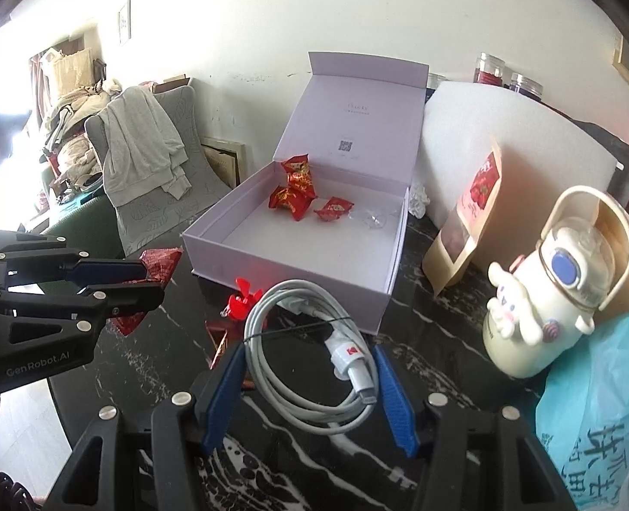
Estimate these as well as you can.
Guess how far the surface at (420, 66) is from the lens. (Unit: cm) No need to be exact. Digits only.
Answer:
35
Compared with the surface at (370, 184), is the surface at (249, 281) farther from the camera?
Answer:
No.
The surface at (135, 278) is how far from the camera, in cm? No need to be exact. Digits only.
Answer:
15
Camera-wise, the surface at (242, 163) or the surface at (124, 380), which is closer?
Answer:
surface at (124, 380)
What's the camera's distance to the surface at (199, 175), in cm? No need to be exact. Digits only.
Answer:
92
